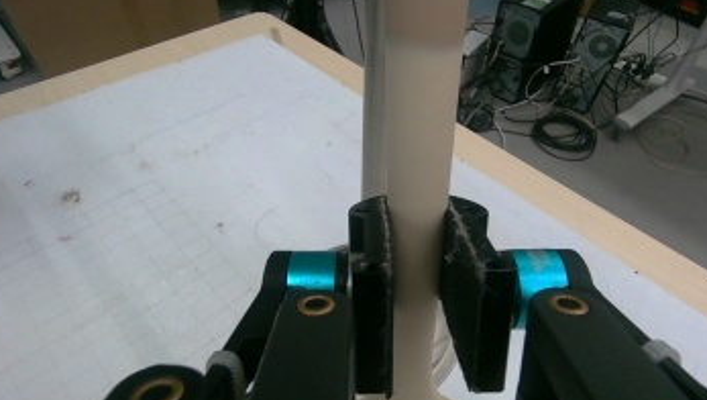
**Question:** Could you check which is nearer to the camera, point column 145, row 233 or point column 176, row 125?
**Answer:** Point column 145, row 233

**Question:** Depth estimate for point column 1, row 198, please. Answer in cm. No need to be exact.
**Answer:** Roughly 44 cm

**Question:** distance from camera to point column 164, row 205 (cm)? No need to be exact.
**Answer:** Roughly 44 cm

